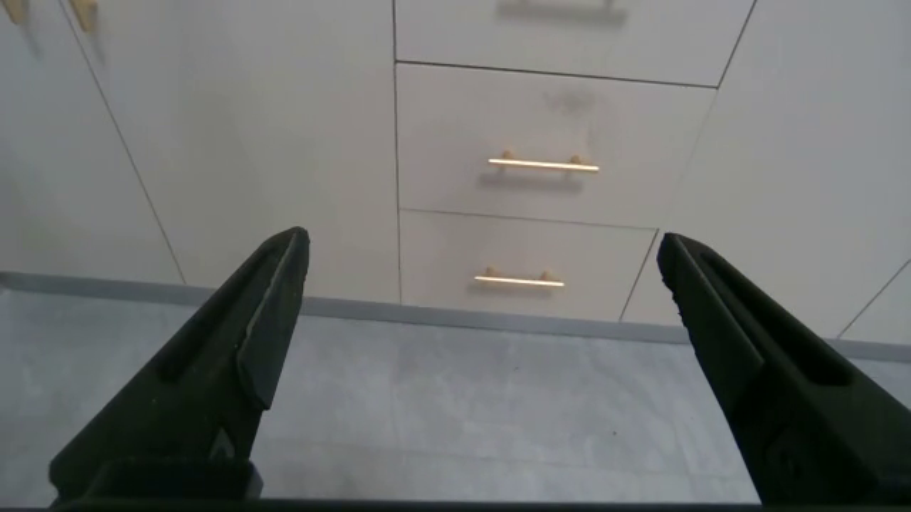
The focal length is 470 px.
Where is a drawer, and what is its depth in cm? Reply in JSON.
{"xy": [590, 256], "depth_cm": 67.9}
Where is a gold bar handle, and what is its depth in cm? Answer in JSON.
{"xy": [507, 161], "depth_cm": 57.1}
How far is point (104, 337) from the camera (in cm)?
82.1
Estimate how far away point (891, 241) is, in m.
0.638
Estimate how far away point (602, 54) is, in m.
0.497
